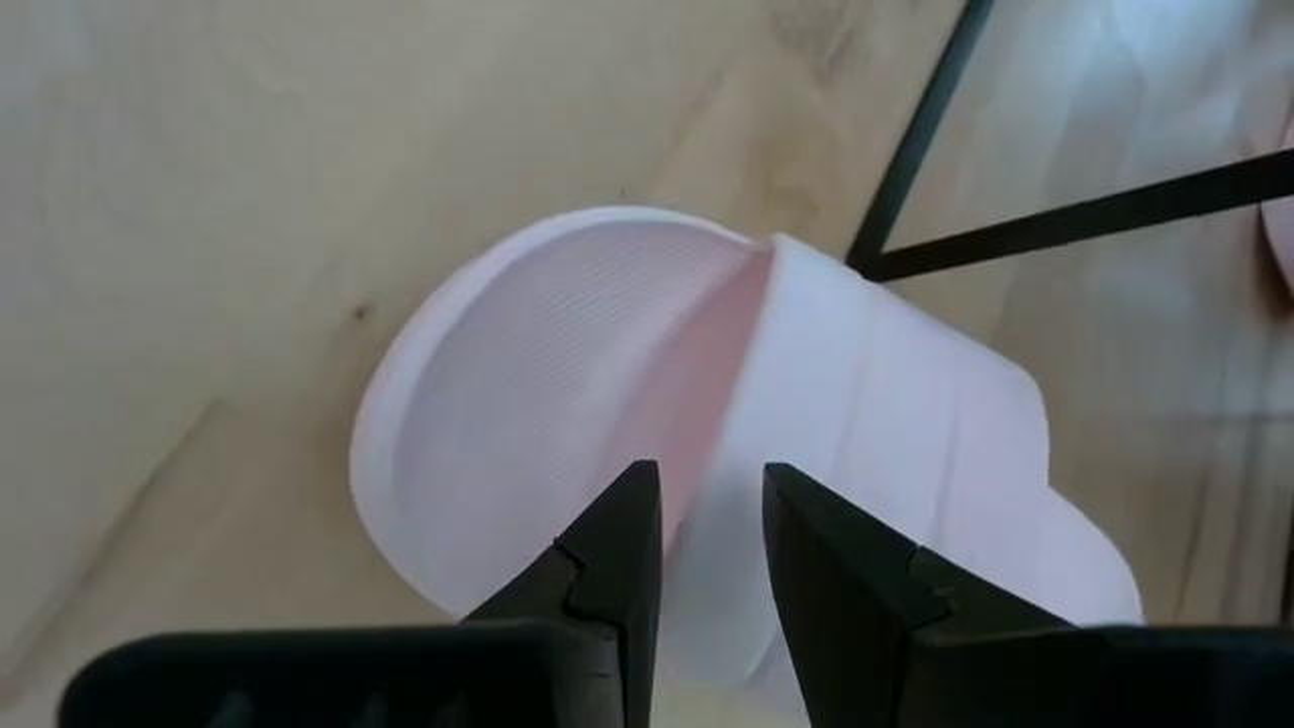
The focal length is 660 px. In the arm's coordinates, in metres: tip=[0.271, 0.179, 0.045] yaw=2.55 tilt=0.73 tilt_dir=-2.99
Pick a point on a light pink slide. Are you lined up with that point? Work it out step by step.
Light pink slide: pixel (635, 336)
Spot straight below the gripper: (589, 475)
Offset right in the picture ~ 0.002 m
Offset up in the picture ~ 0.029 m
Picture right, in the arm's axes = (cos(yaw), sin(yaw)) = (cos(2.55), sin(2.55)) = (-0.830, 0.558)
Picture up, in the arm's axes = (-sin(yaw), cos(yaw)) = (-0.558, -0.830)
Move = offset right * picture right + offset up * picture up = 0.002 * (-0.830, 0.558) + 0.029 * (-0.558, -0.830) = (-0.018, -0.023) m
Goal = tip + move = (0.271, 0.179) + (-0.018, -0.023) = (0.253, 0.156) m
Length of the move = sqrt((-0.018)**2 + (-0.023)**2) = 0.029 m
Lined up (within 0.02 m)? 0.029 >= 0.02, so no
